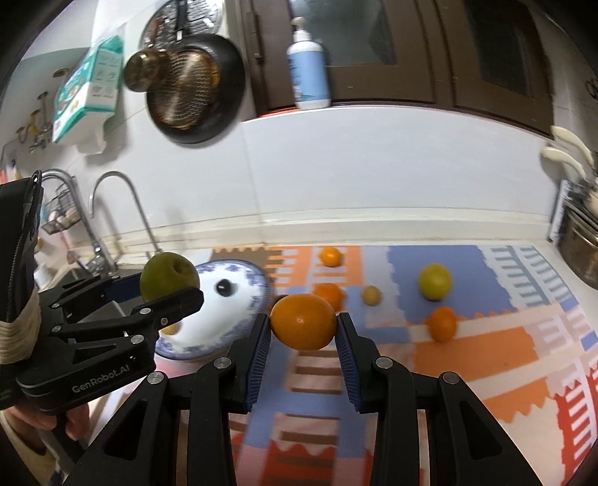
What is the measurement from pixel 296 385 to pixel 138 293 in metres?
0.174

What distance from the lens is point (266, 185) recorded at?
0.412 metres

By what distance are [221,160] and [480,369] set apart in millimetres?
514

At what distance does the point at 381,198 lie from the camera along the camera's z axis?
39.2cm

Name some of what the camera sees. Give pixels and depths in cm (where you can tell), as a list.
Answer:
- small tan fruit [370, 295]: 28.2 cm
- patterned mat [467, 359]: 19.0 cm
- little yellow fruit [172, 328]
- orange [303, 326]: 10.8 cm
- yellow-green fruit [435, 281]: 25.5 cm

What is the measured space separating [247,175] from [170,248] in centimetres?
28.9

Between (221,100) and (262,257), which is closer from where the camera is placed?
(221,100)

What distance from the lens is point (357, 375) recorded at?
7.0 cm

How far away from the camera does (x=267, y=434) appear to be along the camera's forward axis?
6.53 inches

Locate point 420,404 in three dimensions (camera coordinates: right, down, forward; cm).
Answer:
(3.9, 4.9, 5.7)

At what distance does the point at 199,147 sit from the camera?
1.241 feet

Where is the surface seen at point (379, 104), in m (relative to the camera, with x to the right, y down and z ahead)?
(0.142, -0.280, 0.340)

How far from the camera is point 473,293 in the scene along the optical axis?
26.7 cm

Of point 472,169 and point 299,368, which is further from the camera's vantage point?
point 472,169

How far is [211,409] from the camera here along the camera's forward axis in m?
0.049

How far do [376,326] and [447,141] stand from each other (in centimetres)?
33.0

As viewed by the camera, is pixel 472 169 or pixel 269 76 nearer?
pixel 472 169

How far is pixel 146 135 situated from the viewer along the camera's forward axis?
36.7 centimetres
